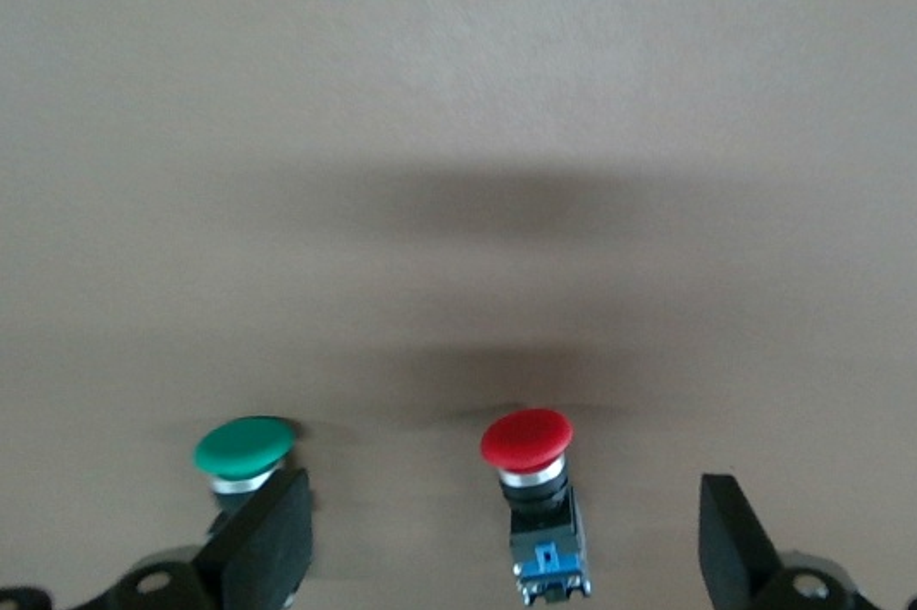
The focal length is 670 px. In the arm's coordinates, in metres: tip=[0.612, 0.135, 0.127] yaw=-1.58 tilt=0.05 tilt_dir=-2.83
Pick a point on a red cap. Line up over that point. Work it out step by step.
Red cap: at (525, 442)
Where the gripper would land: (522, 335)
Offset right in the image ≈ 0.000 m
Offset up in the image ≈ -0.037 m
Image right, in the arm's axes = (cos(yaw), sin(yaw)) = (cos(-1.58), sin(-1.58)) = (-0.009, -1.000)
Image up, in the arm's axes = (-sin(yaw), cos(yaw)) = (1.000, -0.009)
Move = offset right × image right + offset up × image up = 0.000 × (-0.009, -1.000) + (-0.037) × (1.000, -0.009) = (-0.037, 0.000) m
Target = tip + move = (0.612, 0.135) + (-0.037, 0.000) = (0.575, 0.135) m
Length of the move = √((-0.037)² + 0.000²) = 0.037 m
Lined up before moving (within 0.02 m)? 0.037 ≥ 0.02, so no
